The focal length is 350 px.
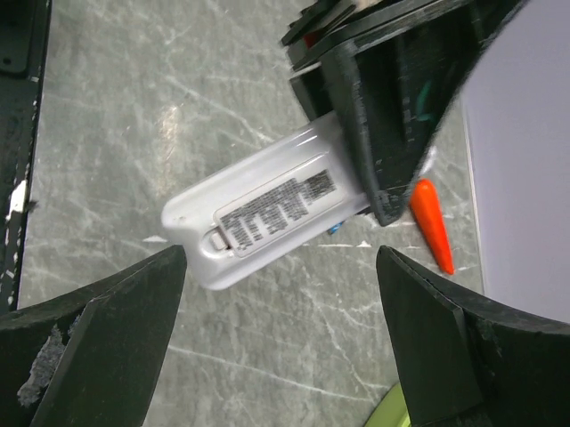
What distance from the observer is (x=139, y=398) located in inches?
4.18

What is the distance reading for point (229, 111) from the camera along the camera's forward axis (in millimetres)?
453

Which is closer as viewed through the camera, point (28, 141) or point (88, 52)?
point (28, 141)

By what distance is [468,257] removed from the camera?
2.165ft

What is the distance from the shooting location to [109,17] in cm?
39.6

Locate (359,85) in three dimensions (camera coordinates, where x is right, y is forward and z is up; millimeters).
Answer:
(25, 128, 46)

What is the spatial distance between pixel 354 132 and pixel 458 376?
0.095 metres

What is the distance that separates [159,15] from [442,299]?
47.4 centimetres

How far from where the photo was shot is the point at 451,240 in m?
0.643

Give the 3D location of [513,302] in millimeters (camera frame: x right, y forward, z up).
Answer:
(410, 642, -169)

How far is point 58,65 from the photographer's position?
361mm

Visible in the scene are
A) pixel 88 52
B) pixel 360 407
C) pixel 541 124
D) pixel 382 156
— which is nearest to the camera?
pixel 382 156

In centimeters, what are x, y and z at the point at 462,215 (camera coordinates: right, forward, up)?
(32.9, 67.2, -0.8)

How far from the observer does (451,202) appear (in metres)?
0.662

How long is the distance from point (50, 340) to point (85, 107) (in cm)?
37.2

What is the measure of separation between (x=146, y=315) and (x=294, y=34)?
129mm

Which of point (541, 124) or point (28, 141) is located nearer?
point (28, 141)

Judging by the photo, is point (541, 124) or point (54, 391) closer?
point (54, 391)

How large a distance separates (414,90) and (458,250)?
57.7cm

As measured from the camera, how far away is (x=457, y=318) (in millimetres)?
76

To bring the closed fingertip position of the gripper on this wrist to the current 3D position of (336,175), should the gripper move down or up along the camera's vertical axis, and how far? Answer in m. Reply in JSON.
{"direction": "up", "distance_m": 0.035}

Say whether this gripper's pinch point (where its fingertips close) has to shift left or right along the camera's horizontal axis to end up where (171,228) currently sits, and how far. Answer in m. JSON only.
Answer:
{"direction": "left", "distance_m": 0.046}

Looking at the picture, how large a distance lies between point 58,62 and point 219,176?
32.8 centimetres

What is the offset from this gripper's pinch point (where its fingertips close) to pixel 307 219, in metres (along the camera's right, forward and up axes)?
(0.013, 0.011, 0.015)

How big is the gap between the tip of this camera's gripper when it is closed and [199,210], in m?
0.039

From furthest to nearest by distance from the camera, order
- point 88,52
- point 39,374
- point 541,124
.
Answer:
1. point 541,124
2. point 88,52
3. point 39,374

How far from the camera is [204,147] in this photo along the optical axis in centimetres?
42.8
